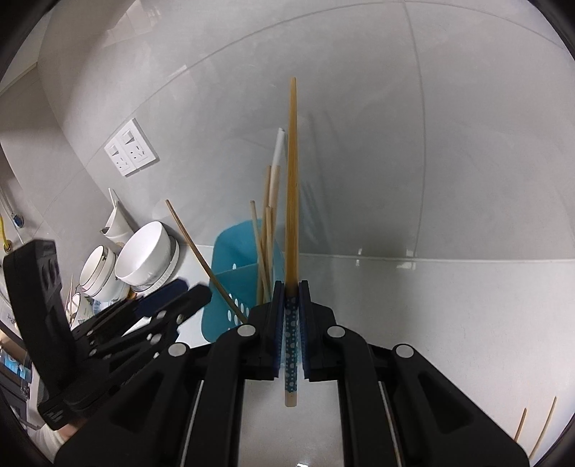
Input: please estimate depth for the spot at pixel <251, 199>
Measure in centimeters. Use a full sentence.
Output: The distance between the lens and the spot at pixel <251, 199> is 32.1 centimetres.
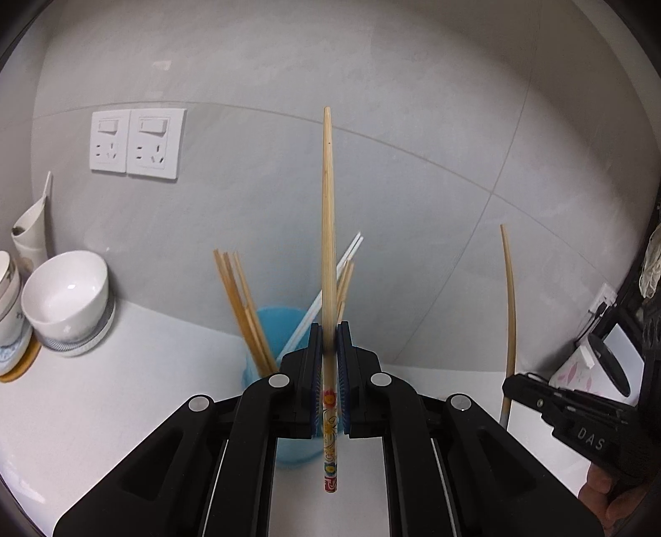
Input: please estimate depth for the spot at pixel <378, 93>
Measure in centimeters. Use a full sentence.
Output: The distance between the lens and the spot at pixel <378, 93> is 21.6 centimetres.
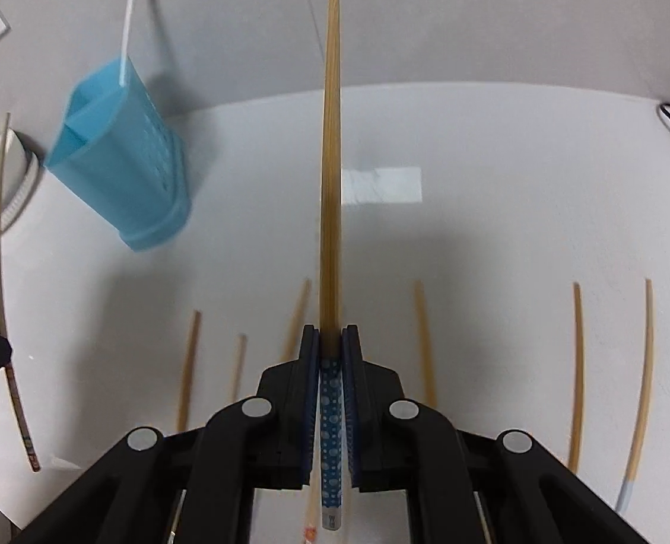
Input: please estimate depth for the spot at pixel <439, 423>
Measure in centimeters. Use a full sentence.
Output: The distance between the lens and the spot at pixel <439, 423> is 7.6 centimetres.
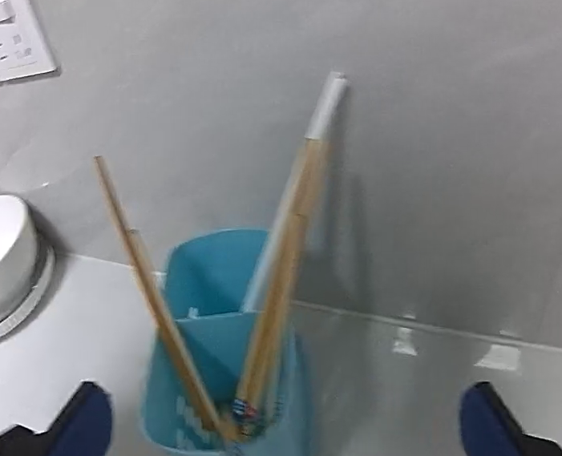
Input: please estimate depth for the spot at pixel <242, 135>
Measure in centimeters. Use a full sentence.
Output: The distance between the lens and the spot at pixel <242, 135> is 33.9 centimetres.
